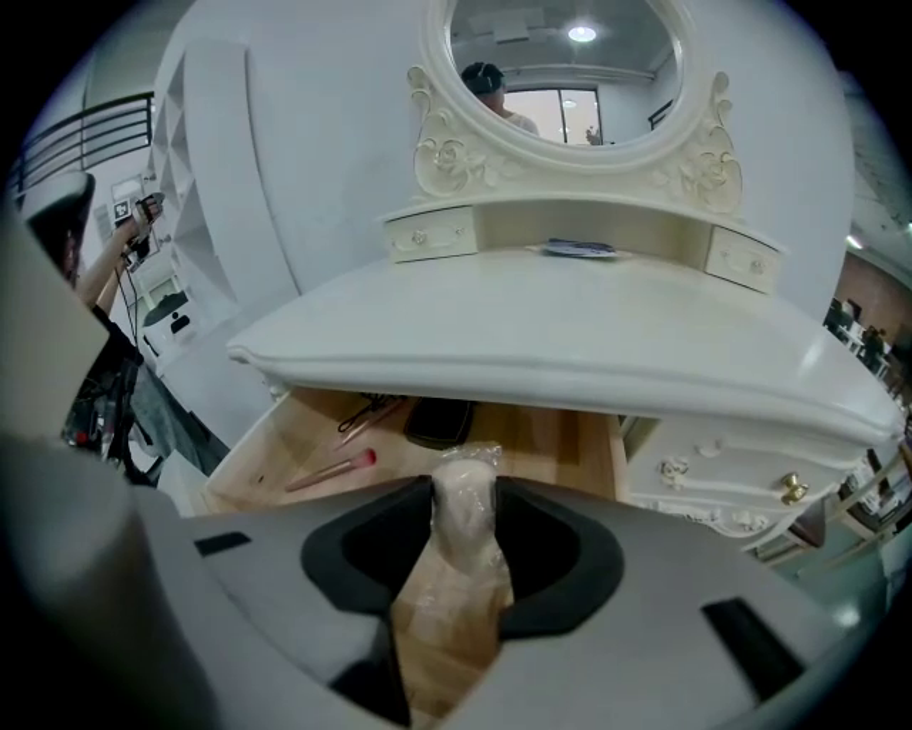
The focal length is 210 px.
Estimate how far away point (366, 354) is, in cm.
12.3
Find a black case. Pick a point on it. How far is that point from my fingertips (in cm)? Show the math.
Where the fingertips would meet: pixel (445, 473), depth ≈ 10.7 cm
Black case: pixel (439, 421), depth ≈ 23.7 cm
Forward = object depth − fingertip depth = 23.7 − 10.7 = 13.0 cm
Right of the fingertips ≈ -1.4 cm
Down from the fingertips ≈ 0.2 cm
Total distance = √(forward² + right² + down²) = √(13.0² + (-1.4)² + 0.2²) = 13.1 cm
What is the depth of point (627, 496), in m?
0.091
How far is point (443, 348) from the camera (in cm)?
11.5
